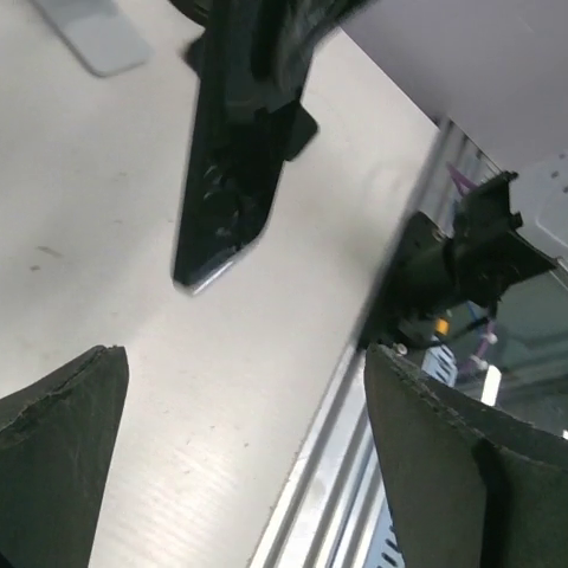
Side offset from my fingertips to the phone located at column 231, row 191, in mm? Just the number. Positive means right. -5
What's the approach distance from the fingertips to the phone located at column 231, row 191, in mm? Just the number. 78
